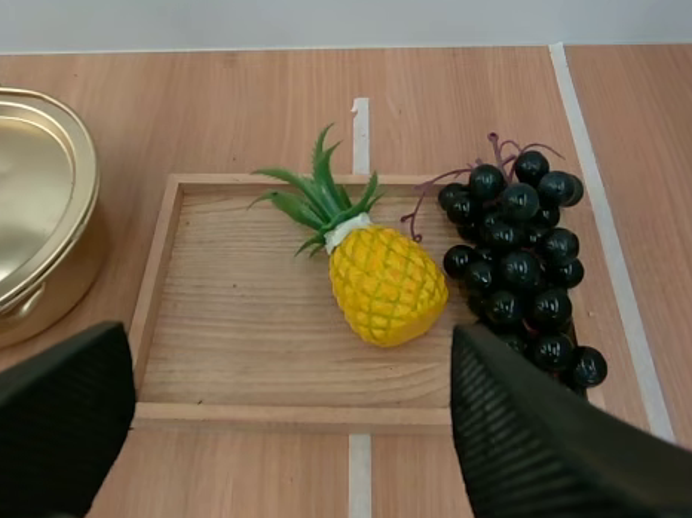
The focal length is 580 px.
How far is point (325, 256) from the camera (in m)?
0.37
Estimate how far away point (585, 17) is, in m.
0.46
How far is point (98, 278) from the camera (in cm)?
37.6
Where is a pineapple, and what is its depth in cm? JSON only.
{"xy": [389, 290], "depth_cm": 29.3}
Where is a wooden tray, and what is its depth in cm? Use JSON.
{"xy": [244, 342], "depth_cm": 33.9}
